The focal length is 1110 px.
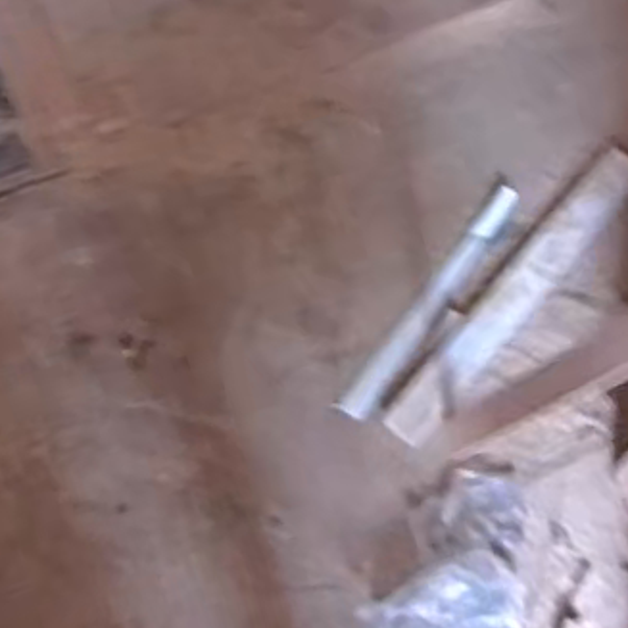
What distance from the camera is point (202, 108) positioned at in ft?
6.07

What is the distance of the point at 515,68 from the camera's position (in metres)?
1.89

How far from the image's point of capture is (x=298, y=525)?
1.55 m

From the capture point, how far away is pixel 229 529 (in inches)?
61.39

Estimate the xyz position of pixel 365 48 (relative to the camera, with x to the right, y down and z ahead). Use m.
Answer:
(0.089, -0.445, 1.916)

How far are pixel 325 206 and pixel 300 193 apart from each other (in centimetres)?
4.6

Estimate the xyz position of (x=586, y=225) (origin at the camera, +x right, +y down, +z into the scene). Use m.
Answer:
(0.433, -0.139, 1.767)

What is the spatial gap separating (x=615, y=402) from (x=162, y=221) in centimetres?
75.1

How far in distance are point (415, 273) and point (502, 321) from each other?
162 mm

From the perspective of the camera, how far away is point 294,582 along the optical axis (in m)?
1.51

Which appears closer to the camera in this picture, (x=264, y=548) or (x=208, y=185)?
(x=264, y=548)

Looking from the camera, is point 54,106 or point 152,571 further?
point 54,106

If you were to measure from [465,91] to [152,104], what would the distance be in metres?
0.52

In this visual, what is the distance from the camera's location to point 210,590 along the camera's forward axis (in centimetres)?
151.8

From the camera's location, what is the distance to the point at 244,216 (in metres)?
1.77

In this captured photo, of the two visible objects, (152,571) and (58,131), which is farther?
(58,131)

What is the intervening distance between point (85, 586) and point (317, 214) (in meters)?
0.67

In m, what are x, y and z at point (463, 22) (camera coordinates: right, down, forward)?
(0.258, -0.497, 1.940)

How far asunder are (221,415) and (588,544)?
0.56m

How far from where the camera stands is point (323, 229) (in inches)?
69.52

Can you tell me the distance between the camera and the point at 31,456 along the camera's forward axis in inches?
65.41
